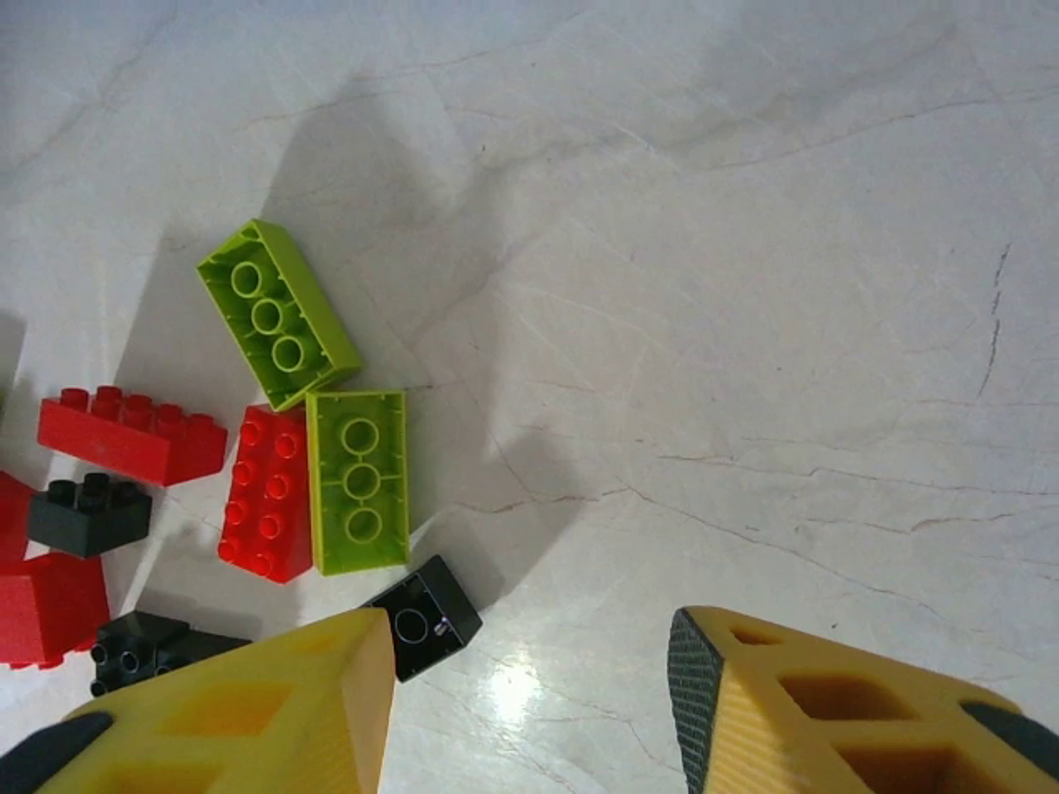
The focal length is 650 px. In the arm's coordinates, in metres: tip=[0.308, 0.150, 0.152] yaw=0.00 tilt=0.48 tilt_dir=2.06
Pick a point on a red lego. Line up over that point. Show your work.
Red lego: pixel (141, 439)
Going straight down, the gripper lands at: (625, 482)
Error right in the image ≈ -0.178 m
Error up in the image ≈ 0.016 m
Image right, in the arm's axes = (cos(yaw), sin(yaw)) = (cos(0.00), sin(0.00)) = (1.000, 0.000)
Image up, in the arm's axes = (-sin(yaw), cos(yaw)) = (0.000, 1.000)
Move = error right · image right + error up · image up = -0.178 · (1.000, 0.000) + 0.016 · (0.000, 1.000) = (-0.178, 0.016) m
Goal = tip + move = (0.308, 0.150) + (-0.178, 0.016) = (0.130, 0.166) m
Length of the move = √((-0.178)² + 0.016²) = 0.179 m
Lined up before the move (within 0.02 m)? 0.179 ≥ 0.02, so no
